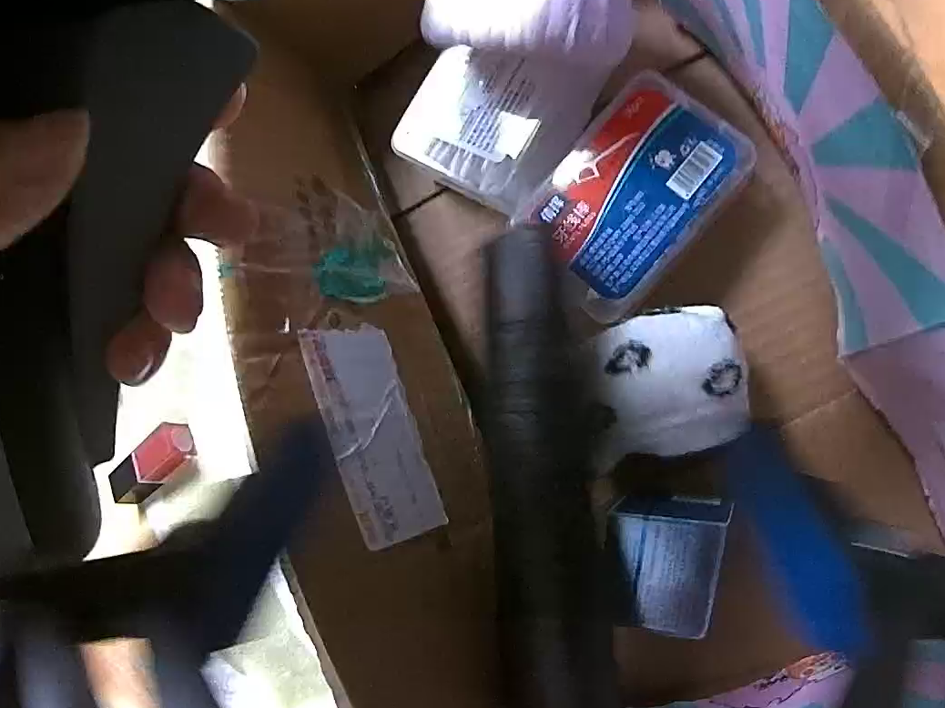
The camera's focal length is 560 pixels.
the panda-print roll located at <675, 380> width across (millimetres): 45
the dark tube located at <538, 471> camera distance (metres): 0.16
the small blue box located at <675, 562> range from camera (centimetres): 14
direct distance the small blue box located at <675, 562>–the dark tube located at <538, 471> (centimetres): 5
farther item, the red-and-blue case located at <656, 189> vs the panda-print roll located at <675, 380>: red-and-blue case
